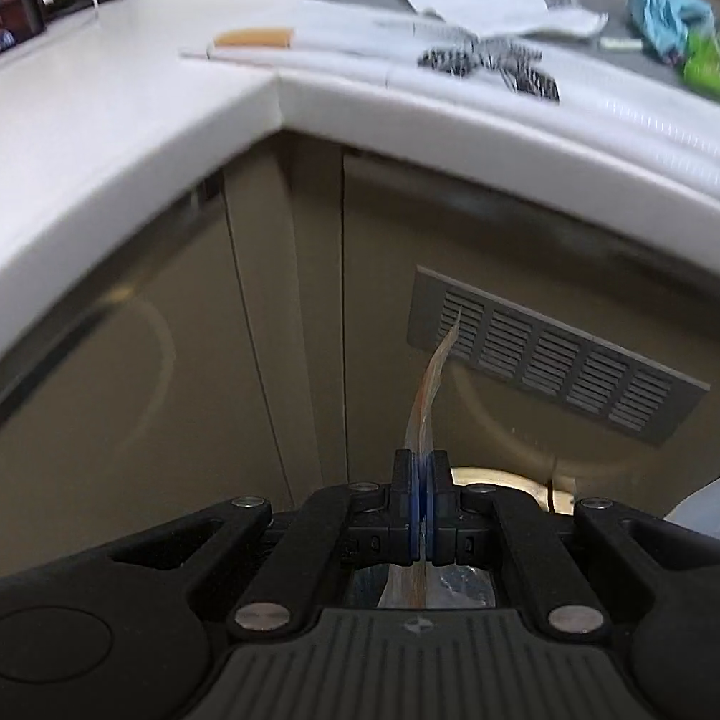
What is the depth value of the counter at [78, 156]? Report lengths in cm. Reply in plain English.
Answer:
That's 22.5 centimeters.
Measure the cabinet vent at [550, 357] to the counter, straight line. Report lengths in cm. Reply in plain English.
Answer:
That's roughly 33.6 centimeters.
